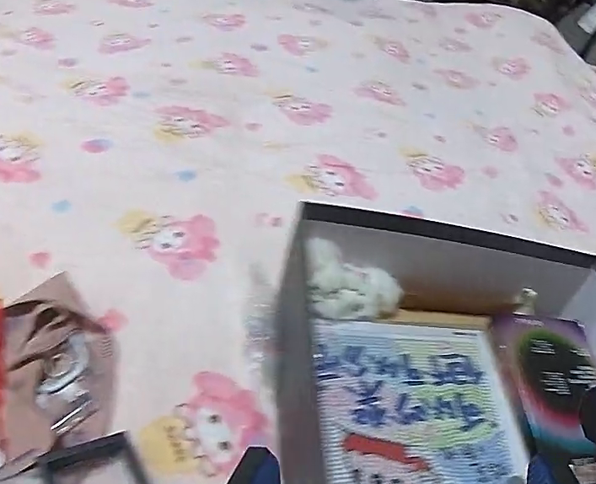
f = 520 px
Question: What's the straight distance from the spot at pixel <377, 433> over to the purple-black card at pixel <550, 376>? (Use null if it's out of view.)
Answer: Roughly 17.7 centimetres in a straight line.

Question: I'd like to know the distance between the spot at pixel <297, 433> and the spot at pixel <190, 143>.
Answer: My estimate is 39.4 centimetres.

